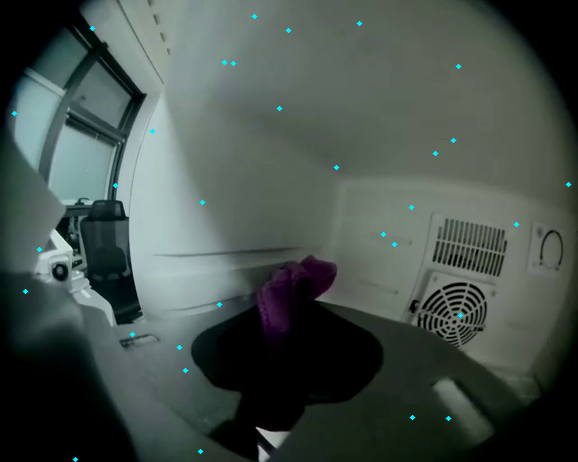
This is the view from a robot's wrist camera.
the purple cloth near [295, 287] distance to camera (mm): 85
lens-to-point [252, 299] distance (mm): 124
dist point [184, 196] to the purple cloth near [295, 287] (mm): 90
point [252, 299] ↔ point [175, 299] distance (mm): 70
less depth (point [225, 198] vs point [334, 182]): point [225, 198]
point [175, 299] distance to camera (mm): 72
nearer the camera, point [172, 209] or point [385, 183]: point [172, 209]
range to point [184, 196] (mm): 69
